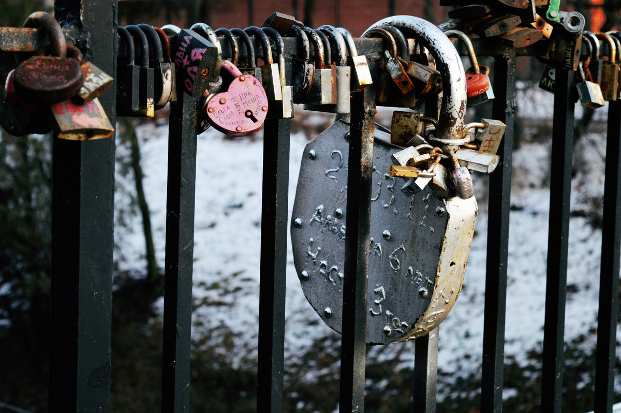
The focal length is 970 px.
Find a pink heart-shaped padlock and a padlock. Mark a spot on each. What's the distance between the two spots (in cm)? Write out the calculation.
Pink heart-shaped padlock: pixel (238, 104), depth ≈ 104.8 cm
Padlock: pixel (286, 89), depth ≈ 110.6 cm
Difference across the image ≈ 5.5 cm
Depth difference = 110.6 − 104.8 = 5.8 cm
Straight-line distance = √(difference across the image² + depth difference²) = √(5.5² + 5.8²) = 8.0 cm
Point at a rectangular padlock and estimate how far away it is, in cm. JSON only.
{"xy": [81, 120], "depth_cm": 90.5}
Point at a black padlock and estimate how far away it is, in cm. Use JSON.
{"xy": [143, 73], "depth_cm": 100.9}
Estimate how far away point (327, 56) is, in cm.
115.7
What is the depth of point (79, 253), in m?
0.974
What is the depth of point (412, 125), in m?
1.203
